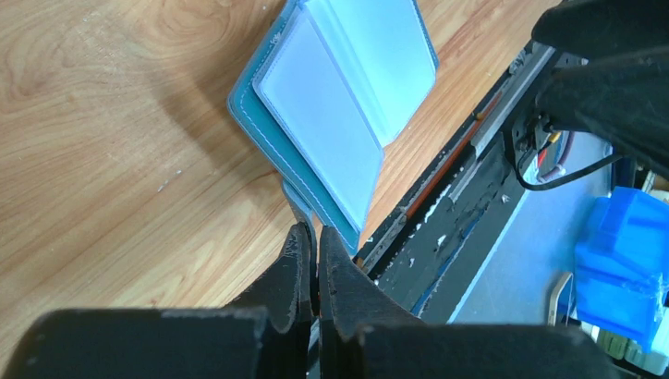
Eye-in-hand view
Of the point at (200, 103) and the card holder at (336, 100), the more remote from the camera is the card holder at (336, 100).
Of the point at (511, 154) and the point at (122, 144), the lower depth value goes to the point at (122, 144).
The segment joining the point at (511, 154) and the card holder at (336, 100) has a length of 0.269 m.
